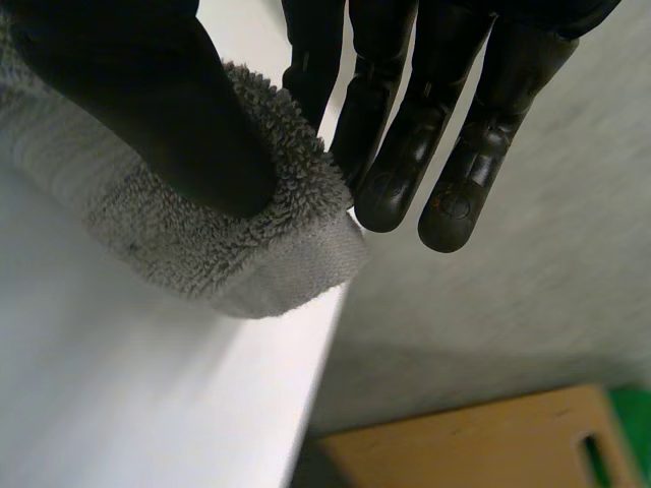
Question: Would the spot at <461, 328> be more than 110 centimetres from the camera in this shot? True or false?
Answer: False

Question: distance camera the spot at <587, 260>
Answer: It's about 62.3 centimetres away.

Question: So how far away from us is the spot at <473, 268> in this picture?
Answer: 67.8 centimetres from the camera.

